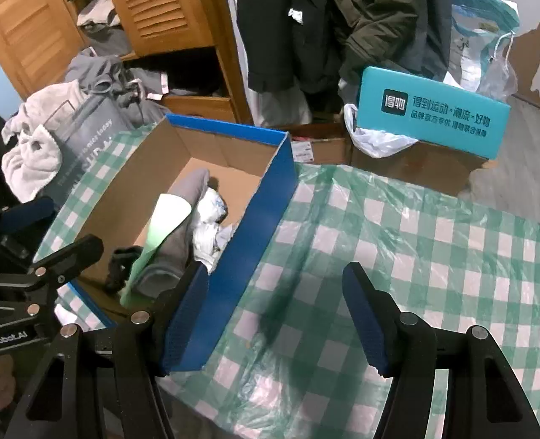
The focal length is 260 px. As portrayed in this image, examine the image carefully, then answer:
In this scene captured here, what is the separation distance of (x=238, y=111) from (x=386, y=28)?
615 millimetres

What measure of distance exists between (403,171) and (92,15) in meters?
1.29

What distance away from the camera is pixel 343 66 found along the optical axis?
461mm

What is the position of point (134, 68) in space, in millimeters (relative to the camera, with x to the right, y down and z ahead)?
(-579, -620, 851)

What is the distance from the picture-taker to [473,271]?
284 mm

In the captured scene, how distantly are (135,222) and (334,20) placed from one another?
0.59 metres

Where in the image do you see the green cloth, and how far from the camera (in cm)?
(164, 219), 31.7 cm

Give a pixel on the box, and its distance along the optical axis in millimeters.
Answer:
(274, 190), 316 millimeters

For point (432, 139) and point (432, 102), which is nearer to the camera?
point (432, 102)

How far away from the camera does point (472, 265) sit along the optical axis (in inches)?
11.29

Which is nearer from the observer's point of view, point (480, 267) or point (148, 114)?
point (480, 267)

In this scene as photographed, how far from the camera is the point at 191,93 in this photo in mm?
978

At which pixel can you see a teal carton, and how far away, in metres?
(433,114), 0.416 metres

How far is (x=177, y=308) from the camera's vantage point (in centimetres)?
8.4

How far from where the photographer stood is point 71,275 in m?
0.12

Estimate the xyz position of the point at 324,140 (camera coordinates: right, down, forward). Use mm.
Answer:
(158, -227, 713)

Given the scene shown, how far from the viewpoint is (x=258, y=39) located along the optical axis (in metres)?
0.49

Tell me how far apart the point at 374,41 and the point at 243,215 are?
1.340ft

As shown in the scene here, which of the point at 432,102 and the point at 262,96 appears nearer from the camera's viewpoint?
the point at 432,102

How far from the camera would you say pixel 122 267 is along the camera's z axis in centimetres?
34.7
